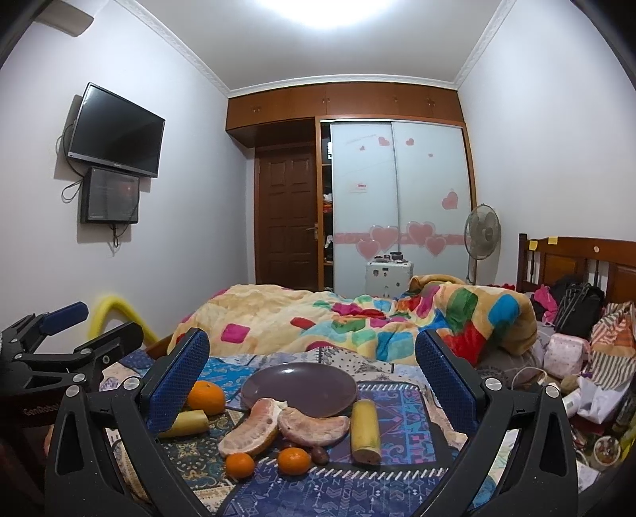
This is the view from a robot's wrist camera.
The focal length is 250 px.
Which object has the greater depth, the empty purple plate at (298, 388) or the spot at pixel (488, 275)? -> the spot at pixel (488, 275)
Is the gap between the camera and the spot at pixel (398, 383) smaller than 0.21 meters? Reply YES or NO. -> NO
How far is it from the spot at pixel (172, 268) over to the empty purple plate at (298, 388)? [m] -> 1.620 meters
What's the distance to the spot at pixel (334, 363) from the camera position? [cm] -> 56.9 centimeters
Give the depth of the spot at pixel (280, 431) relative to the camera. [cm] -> 26.2 centimeters
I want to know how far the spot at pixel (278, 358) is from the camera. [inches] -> 24.2 inches
